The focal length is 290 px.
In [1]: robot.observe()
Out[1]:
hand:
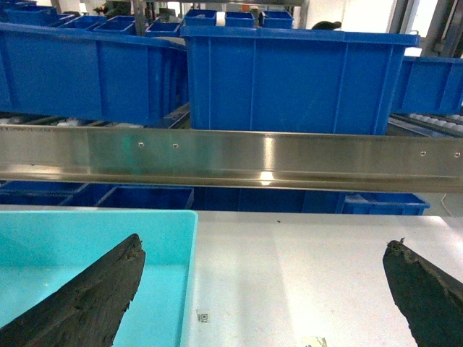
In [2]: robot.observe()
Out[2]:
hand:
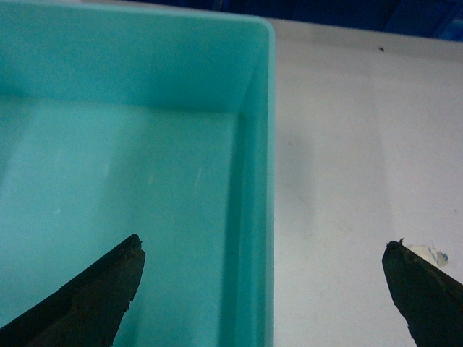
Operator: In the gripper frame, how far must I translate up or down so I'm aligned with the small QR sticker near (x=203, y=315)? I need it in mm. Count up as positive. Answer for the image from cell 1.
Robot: -271
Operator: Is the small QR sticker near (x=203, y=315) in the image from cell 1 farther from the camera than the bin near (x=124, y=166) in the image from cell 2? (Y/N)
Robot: Y
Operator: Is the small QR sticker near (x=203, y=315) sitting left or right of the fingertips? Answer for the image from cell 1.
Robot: left
